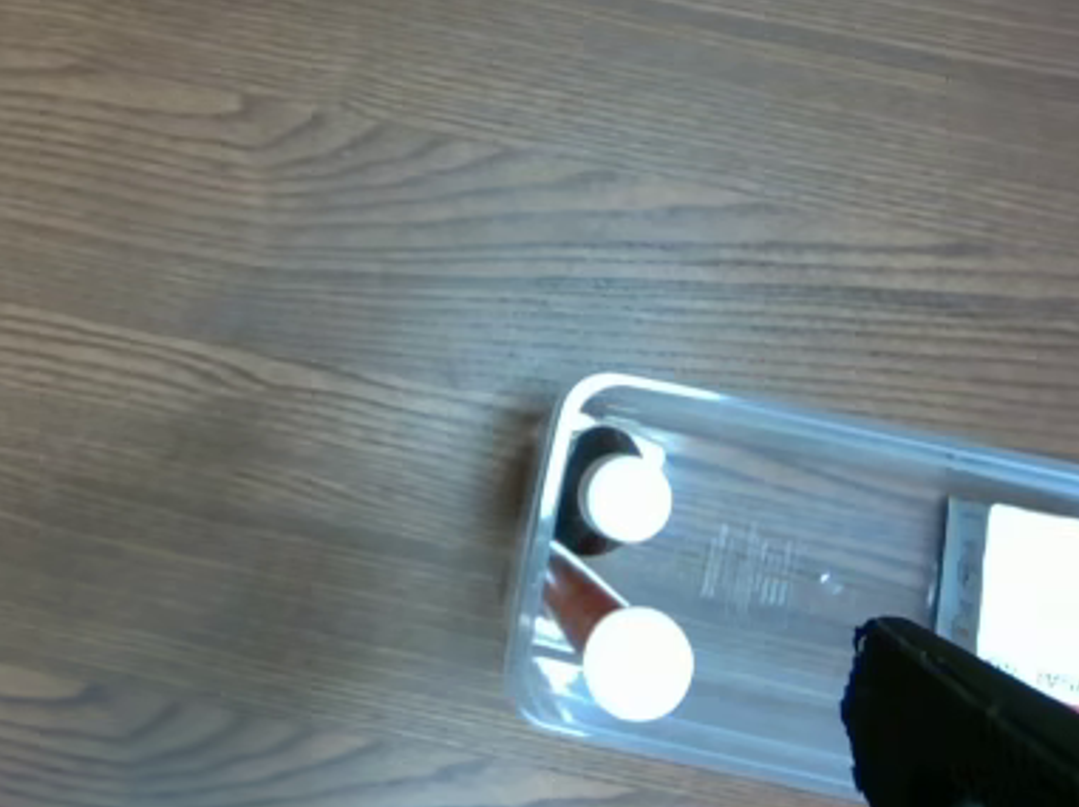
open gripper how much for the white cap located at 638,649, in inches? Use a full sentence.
The breadth of the white cap located at 638,649 is about 1.3in.
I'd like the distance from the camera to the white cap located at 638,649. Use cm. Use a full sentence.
The white cap located at 638,649 sits 28.7cm from the camera.
